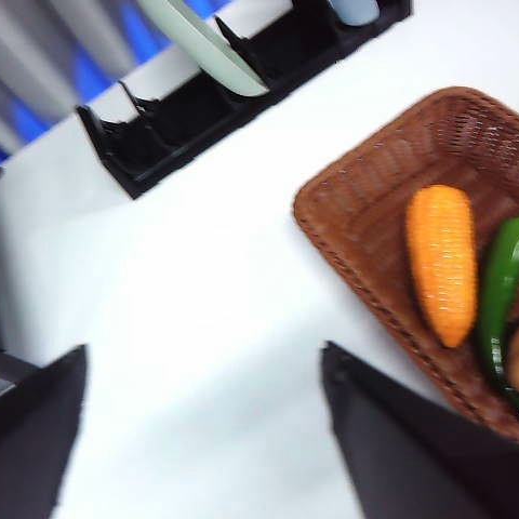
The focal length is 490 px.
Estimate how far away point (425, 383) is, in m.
0.41
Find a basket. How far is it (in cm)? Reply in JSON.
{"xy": [460, 140], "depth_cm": 46.8}
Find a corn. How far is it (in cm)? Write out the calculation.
Location: (440, 231)
Endpoints: (437, 185), (448, 347)
Size in pixels = sqrt((448 - 437)**2 + (347 - 185)**2) = 162 px
Real size ~ 13.5 cm
Depth = focal length * real size / size in pixels = 490 * 13.5 / 162 = 40.8 cm
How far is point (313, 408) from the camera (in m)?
0.43
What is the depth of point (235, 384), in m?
0.47
